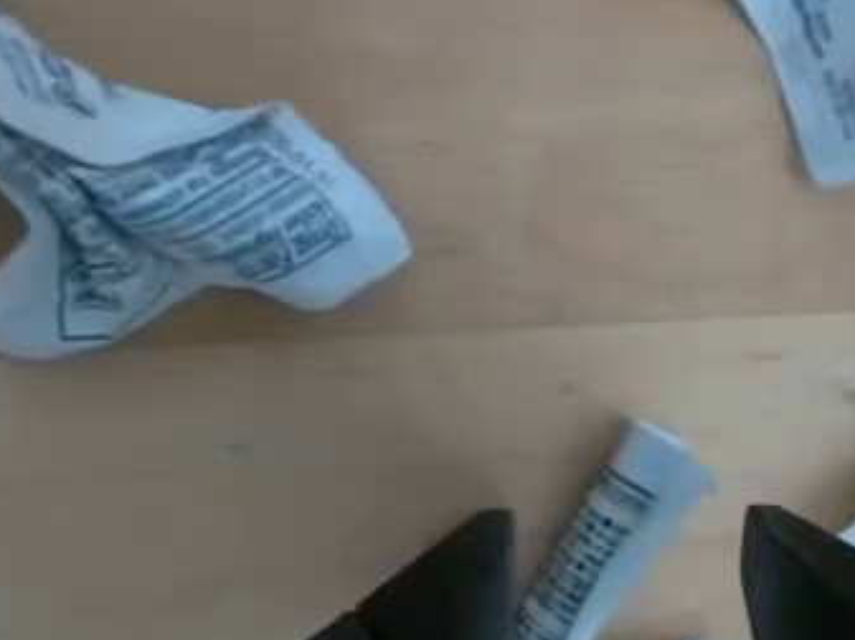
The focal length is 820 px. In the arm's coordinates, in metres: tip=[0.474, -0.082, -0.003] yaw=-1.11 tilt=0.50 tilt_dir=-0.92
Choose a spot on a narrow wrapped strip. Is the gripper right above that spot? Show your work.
Narrow wrapped strip: at (589, 560)
Going straight down, the gripper lands at: (623, 536)
Gap right in the image ≈ -0.006 m
Gap up in the image ≈ -0.001 m
Image right, in the arm's axes = (cos(yaw), sin(yaw)) = (cos(-1.11), sin(-1.11)) = (0.445, -0.896)
Image up, in the arm's axes = (-sin(yaw), cos(yaw)) = (0.896, 0.445)
Move = gap right · image right + gap up · image up = -0.006 · (0.445, -0.896) + (-0.001) · (0.896, 0.445) = (-0.004, 0.005) m
New position = tip + move = (0.474, -0.082) + (-0.004, 0.005) = (0.470, -0.077) m
Distance to move = √((-0.004)² + 0.005²) = 0.006 m
Lined up (within 0.02 m)? 0.006 < 0.02, so yes
